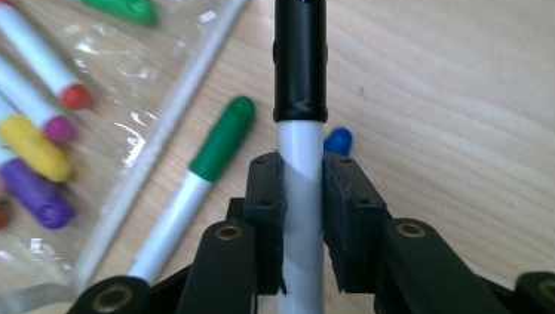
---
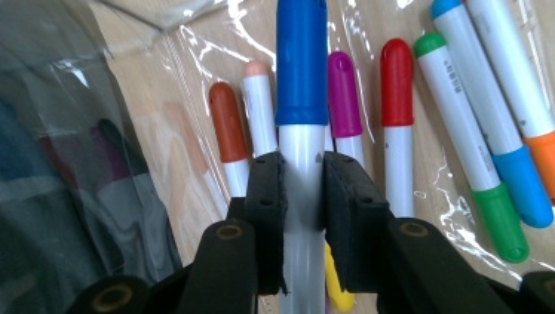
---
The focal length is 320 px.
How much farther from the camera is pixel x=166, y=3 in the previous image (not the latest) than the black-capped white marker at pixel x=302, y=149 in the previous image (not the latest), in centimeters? 9.3
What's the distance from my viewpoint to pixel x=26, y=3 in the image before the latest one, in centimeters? 20.4
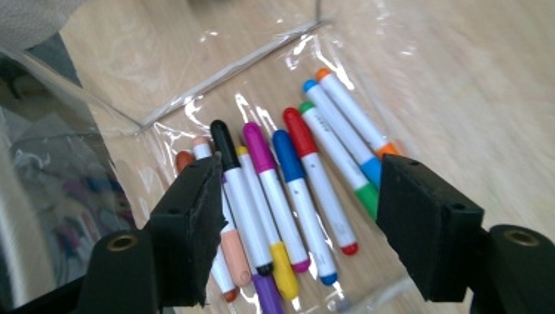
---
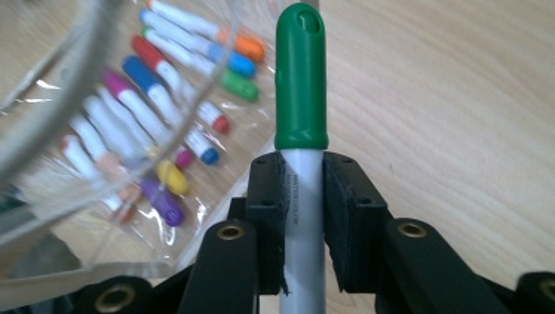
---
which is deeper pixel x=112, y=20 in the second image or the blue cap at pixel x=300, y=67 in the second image pixel x=112, y=20 in the second image
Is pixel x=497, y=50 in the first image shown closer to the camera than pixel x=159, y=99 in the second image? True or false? True.
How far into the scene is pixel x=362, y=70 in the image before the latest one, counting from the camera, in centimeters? 29.9
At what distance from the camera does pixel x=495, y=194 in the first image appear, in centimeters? 15.8
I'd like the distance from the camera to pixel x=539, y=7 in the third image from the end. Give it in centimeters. 17.0
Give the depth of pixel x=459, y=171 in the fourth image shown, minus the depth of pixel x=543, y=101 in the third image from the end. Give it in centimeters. 8.8
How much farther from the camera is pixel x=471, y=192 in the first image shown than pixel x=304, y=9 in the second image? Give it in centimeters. 6.5
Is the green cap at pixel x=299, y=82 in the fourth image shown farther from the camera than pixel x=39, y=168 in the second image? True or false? False.
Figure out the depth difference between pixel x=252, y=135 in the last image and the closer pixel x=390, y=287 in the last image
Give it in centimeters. 20.5
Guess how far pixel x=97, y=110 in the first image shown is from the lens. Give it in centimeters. 18.8
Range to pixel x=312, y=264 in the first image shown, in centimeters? 9.7
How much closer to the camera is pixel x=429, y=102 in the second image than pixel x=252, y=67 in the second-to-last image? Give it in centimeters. 12.3
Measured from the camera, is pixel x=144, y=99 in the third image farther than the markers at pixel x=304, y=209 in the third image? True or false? True.
